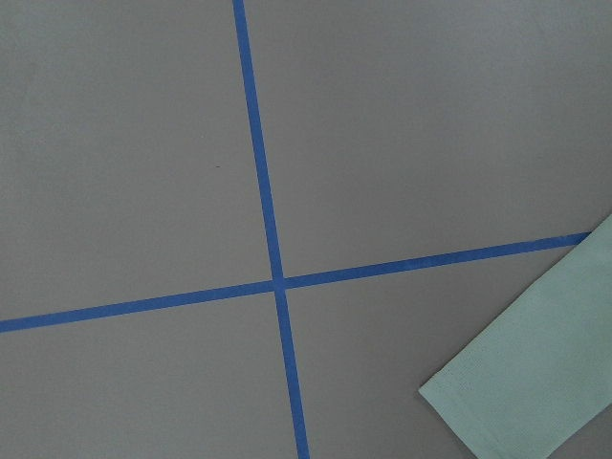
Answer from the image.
- Check whether the distance from the camera to the spot at pixel x=197, y=186 is below 0.97 meters.
- yes
- Tell me the distance from the viewpoint to the spot at pixel x=554, y=14. In meters, please.
- ~0.420 meters
- Where along the depth axis is the spot at pixel x=513, y=73, counting from the camera (meters)?
- ~0.415 meters
- What is the depth value of the spot at pixel x=147, y=215 (meters)?
- ~0.395 meters
- Tell me the distance between the camera and the spot at pixel x=338, y=262. In meters, please.
- ~0.400 meters
- What's the depth to the spot at pixel x=476, y=121 (meters)?
- ~0.411 meters
- Find the depth of the spot at pixel x=122, y=63. In meters, please.
- ~0.401 meters
